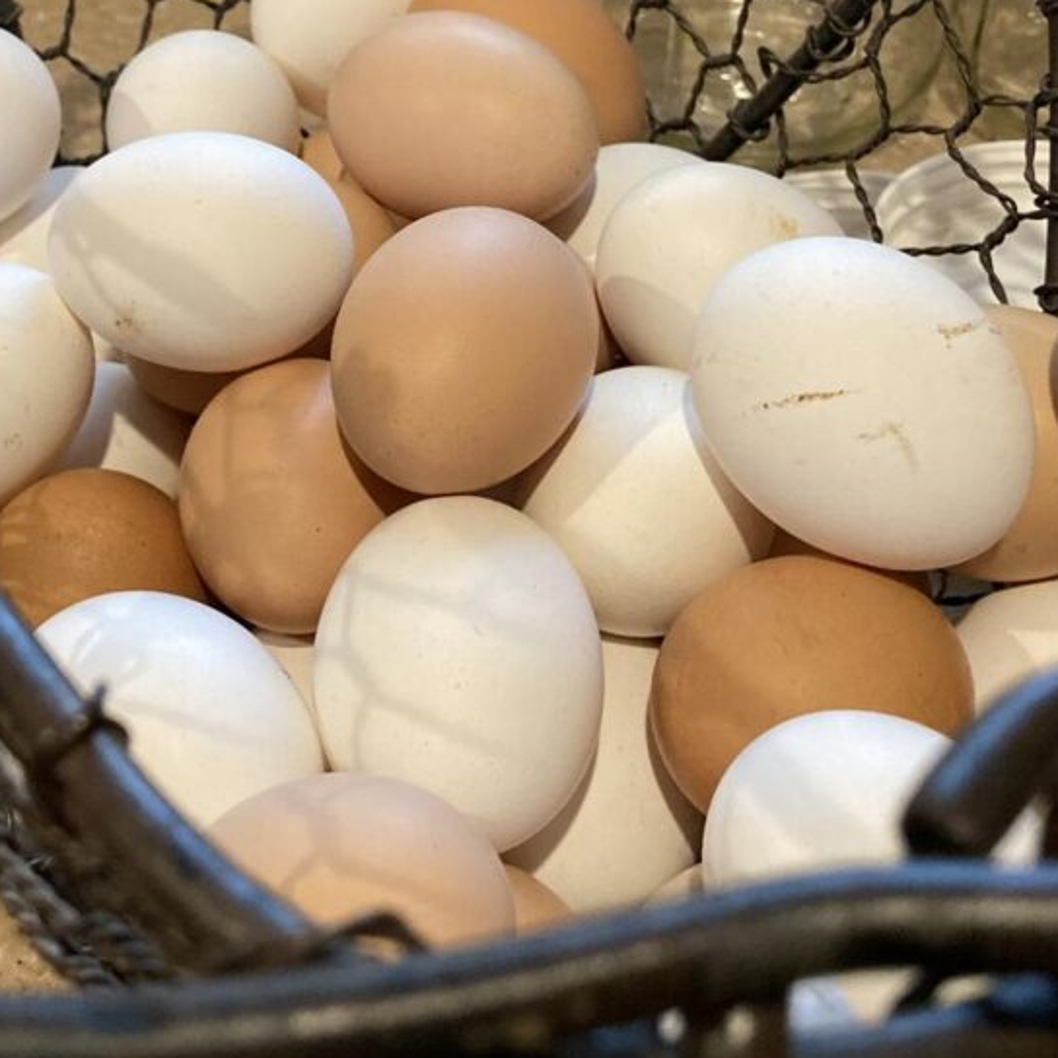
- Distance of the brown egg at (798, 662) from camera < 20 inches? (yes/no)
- Yes
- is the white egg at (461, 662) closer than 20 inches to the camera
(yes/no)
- Yes
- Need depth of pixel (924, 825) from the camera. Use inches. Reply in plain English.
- 10.0 inches.
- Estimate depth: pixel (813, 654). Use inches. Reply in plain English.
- It's 16.3 inches away.
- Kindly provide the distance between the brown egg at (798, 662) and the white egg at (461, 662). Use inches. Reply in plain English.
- About 2.1 inches.
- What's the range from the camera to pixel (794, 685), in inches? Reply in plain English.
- Roughly 16.2 inches.
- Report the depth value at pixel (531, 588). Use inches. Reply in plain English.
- Estimated at 16.6 inches.
